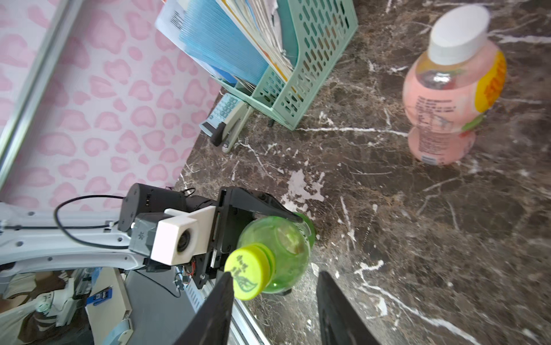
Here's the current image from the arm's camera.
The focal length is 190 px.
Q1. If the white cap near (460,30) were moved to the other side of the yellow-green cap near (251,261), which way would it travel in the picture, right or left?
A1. left

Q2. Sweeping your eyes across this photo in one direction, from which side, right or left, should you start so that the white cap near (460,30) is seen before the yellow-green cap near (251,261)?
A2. right

